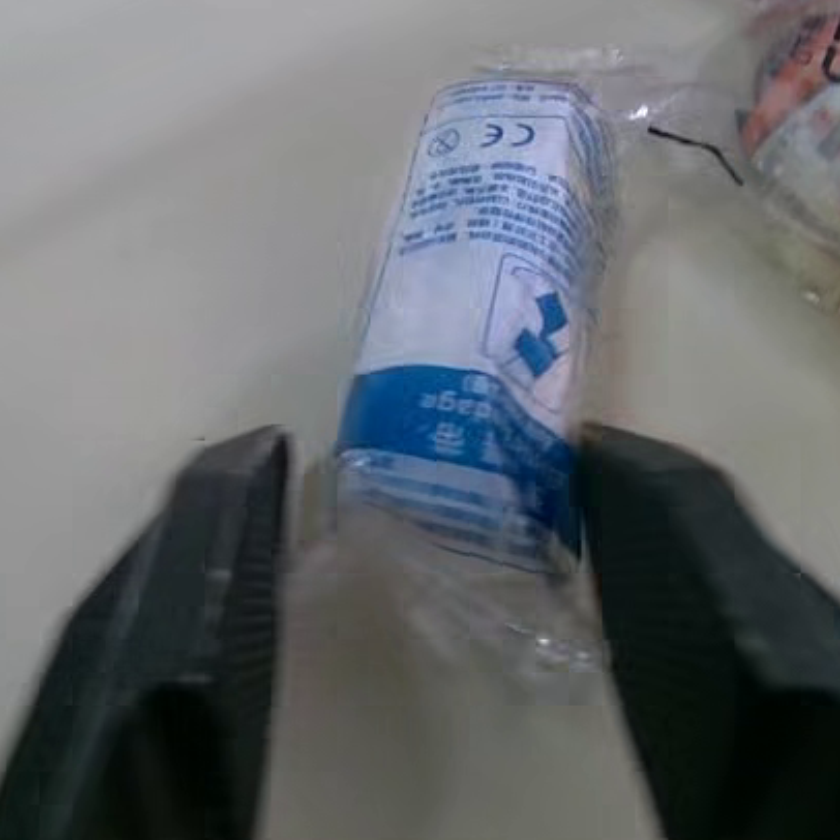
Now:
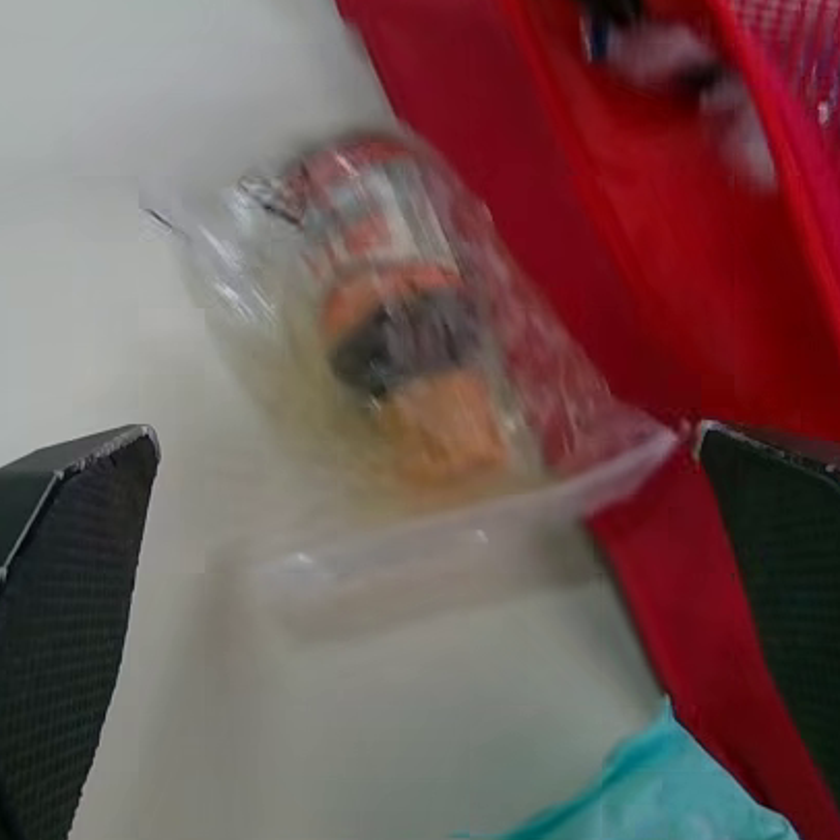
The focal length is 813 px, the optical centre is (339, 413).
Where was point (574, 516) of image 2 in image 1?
out of view
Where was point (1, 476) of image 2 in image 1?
on the gripper
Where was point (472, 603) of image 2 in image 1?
out of view
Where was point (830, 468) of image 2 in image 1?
on the gripper
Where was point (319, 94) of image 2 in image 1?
out of view
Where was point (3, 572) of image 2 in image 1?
on the gripper
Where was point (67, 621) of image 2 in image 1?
on the gripper
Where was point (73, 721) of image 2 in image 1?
on the gripper
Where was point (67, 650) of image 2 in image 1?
on the gripper
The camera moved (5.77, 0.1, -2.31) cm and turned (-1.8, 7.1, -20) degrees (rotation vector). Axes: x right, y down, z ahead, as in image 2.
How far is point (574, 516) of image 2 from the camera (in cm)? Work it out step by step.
Match in image 1: out of view, so can't triangulate
Depth by eye ≈ 13.8 cm
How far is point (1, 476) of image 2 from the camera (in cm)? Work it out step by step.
Match in image 1: it moves with the camera, so can't triangulate
Depth by eye ≈ 7.5 cm
